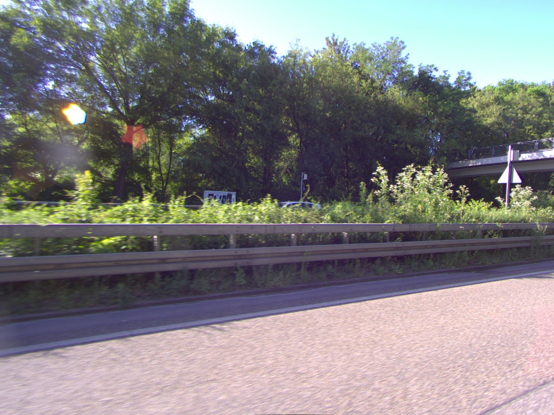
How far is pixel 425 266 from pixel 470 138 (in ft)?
130

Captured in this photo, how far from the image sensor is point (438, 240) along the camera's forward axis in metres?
8.68

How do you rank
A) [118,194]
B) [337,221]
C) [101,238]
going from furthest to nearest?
[118,194], [337,221], [101,238]

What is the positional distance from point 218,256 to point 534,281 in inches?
267

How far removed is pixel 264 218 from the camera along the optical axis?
713cm

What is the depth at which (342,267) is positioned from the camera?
7.37m

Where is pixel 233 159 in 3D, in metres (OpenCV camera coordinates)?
(-3.07, -3.33, 24.76)

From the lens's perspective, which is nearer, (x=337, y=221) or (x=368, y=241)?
(x=368, y=241)

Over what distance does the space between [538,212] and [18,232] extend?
48.6 feet

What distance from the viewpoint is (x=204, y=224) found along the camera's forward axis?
6028mm

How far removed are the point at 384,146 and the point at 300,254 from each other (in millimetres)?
24093

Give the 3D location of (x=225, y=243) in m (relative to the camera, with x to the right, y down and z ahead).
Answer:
(-1.01, 0.69, 6.88)

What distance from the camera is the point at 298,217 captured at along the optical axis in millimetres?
7711

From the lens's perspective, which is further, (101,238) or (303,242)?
(303,242)

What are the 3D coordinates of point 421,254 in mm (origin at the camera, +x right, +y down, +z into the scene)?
(3730, 1160, 8613)

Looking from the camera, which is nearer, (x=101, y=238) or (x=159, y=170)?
(x=101, y=238)

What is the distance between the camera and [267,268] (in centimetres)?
669

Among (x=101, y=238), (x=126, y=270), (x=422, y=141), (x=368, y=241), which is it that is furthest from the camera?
(x=422, y=141)

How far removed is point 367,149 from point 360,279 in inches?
913

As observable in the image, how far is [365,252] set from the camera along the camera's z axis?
748cm

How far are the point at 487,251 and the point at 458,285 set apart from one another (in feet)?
14.9

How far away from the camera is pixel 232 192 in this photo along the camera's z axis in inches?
948

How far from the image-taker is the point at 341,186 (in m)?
34.9
